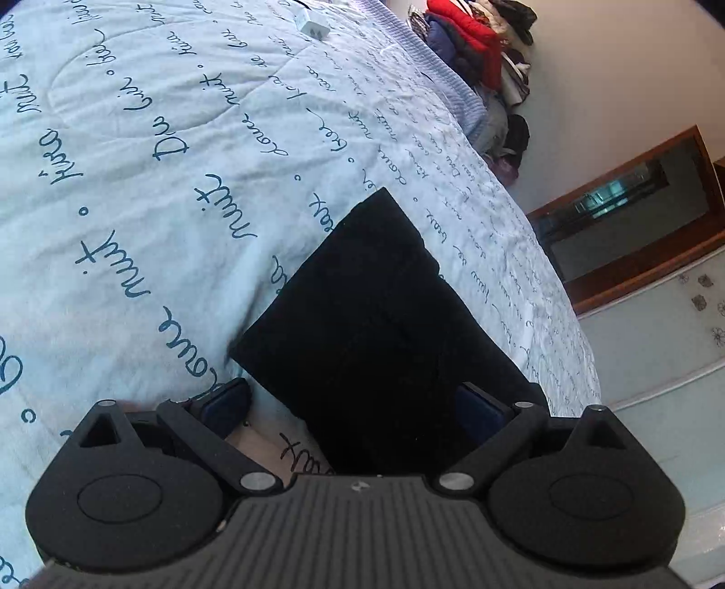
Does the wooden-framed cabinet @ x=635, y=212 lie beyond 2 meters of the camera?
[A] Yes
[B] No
A

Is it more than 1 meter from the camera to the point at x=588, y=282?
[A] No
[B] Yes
B

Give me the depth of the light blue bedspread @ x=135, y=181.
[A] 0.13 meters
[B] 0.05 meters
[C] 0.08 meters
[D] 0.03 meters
A

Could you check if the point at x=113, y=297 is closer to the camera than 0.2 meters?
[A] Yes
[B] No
A

